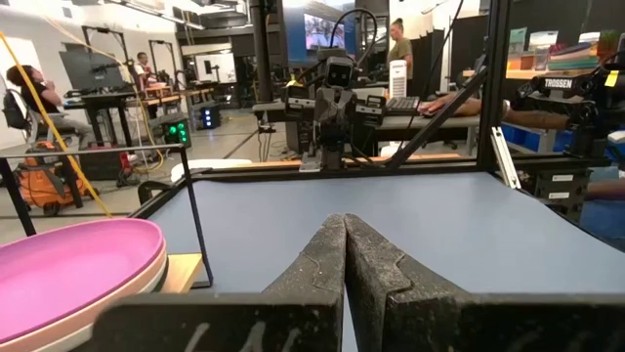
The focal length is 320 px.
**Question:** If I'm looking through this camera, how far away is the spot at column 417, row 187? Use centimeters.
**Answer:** around 66.3 cm

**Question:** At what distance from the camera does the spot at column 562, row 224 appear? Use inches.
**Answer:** around 18.8 in

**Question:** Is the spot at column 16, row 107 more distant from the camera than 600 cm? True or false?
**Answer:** false

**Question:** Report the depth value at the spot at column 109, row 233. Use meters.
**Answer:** around 0.341 m

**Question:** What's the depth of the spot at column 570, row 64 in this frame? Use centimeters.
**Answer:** around 210.0 cm

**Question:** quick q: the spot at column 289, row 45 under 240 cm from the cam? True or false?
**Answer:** true

